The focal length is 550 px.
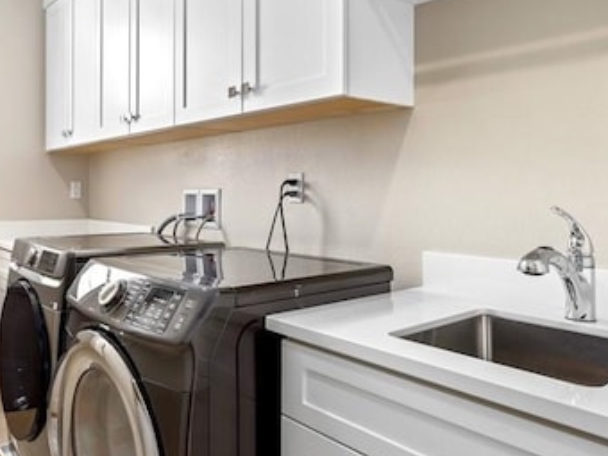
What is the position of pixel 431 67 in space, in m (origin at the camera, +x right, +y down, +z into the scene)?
(0.37, -0.48, 1.73)

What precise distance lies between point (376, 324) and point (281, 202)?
37.9 inches

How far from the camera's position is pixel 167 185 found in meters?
2.78

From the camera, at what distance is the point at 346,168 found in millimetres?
1949

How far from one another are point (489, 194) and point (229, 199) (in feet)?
3.72

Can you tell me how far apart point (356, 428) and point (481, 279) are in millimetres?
673

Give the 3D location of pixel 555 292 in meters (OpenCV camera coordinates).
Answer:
(0.60, 0.15, 1.50)

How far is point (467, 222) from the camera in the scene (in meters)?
1.67

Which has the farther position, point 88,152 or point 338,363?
point 88,152

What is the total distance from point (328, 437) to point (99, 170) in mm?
2716

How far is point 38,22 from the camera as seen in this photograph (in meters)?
3.14

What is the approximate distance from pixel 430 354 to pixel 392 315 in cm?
33

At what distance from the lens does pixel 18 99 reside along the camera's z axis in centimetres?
310

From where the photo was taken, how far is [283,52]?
1645mm

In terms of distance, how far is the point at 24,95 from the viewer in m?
3.12

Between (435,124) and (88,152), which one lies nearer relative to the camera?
(435,124)

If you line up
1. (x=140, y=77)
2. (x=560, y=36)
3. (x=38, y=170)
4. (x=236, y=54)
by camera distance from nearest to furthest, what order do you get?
1. (x=560, y=36)
2. (x=236, y=54)
3. (x=140, y=77)
4. (x=38, y=170)

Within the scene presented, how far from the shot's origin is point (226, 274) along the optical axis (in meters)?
1.45

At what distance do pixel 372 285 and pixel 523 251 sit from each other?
0.39m

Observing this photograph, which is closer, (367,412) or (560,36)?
(367,412)

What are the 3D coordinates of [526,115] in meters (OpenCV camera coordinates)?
(0.56, -0.30, 1.56)

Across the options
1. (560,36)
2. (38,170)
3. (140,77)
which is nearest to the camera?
(560,36)

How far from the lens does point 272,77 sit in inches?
66.4
